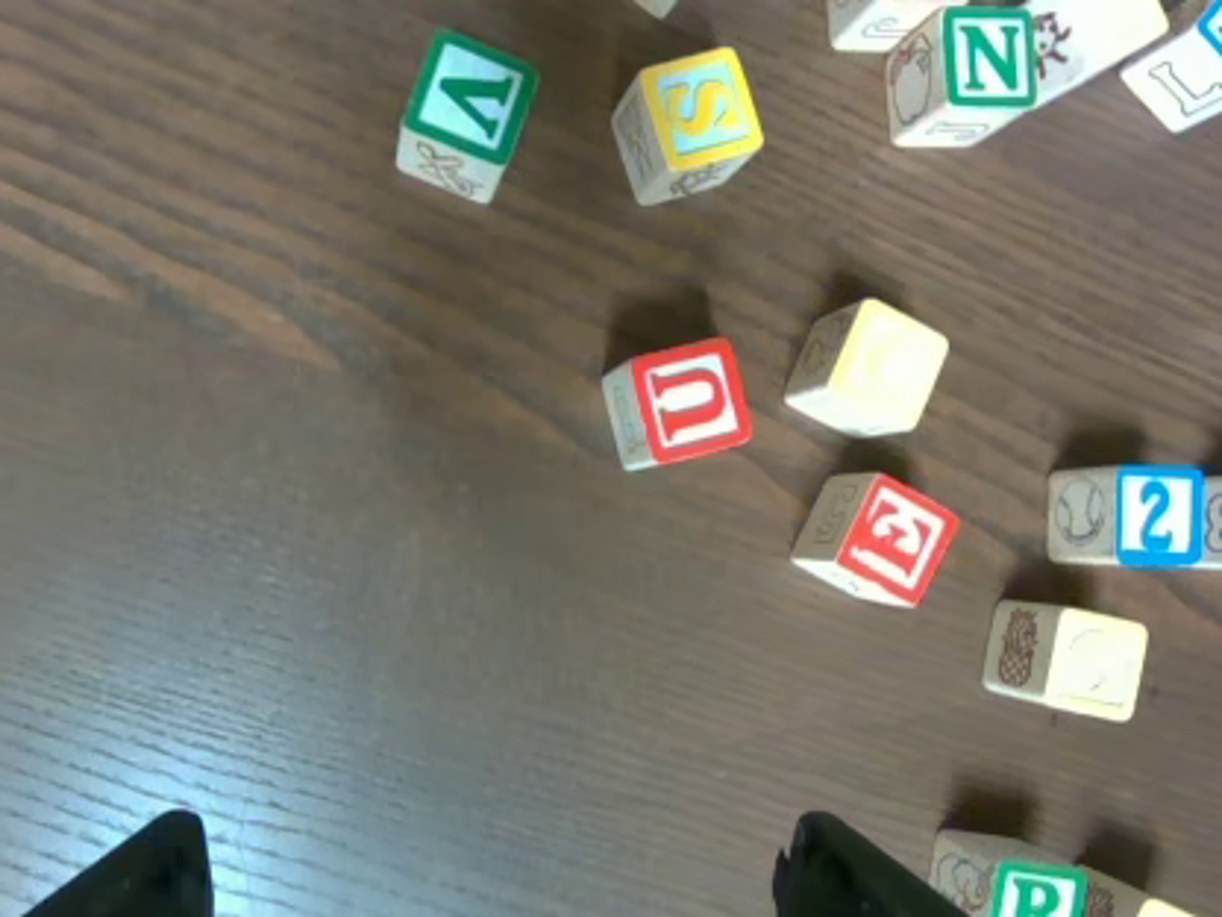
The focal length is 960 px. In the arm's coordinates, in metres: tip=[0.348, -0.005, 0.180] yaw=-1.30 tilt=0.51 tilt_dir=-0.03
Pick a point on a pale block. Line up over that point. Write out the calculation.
Pale block: pixel (962, 63)
Going straight down, the gripper lands at: (379, 661)
Gap right in the picture ≈ 0.164 m
Gap up in the picture ≈ 0.176 m
Picture right, in the arm's axes = (cos(yaw), sin(yaw)) = (cos(-1.30), sin(-1.30)) = (0.267, -0.964)
Picture up, in the arm's axes = (-sin(yaw), cos(yaw)) = (0.964, 0.267)
Move = gap right × picture right + gap up × picture up = 0.164 × (0.267, -0.964) + 0.176 × (0.964, 0.267) = (0.213, -0.111) m
Goal = tip + move = (0.348, -0.005) + (0.213, -0.111) = (0.561, -0.116) m
Length of the move = √(0.213² + (-0.111)²) = 0.240 m
Already lined up (within 0.02 m)? 0.240 ≥ 0.02, so no
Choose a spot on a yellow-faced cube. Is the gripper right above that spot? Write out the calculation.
Yellow-faced cube: pixel (865, 380)
Going straight down, the gripper lands at: (379, 661)
Gap right in the picture ≈ 0.134 m
Gap up in the picture ≈ 0.082 m
Picture right, in the arm's axes = (cos(yaw), sin(yaw)) = (cos(-1.30), sin(-1.30)) = (0.267, -0.964)
Picture up, in the arm's axes = (-sin(yaw), cos(yaw)) = (0.964, 0.267)
Move = gap right × picture right + gap up × picture up = 0.134 × (0.267, -0.964) + 0.082 × (0.964, 0.267) = (0.115, -0.107) m
Goal = tip + move = (0.348, -0.005) + (0.115, -0.107) = (0.463, -0.112) m
Length of the move = √(0.115² + (-0.107)²) = 0.157 m
Lined up (within 0.02 m)? 0.157 ≥ 0.02, so no
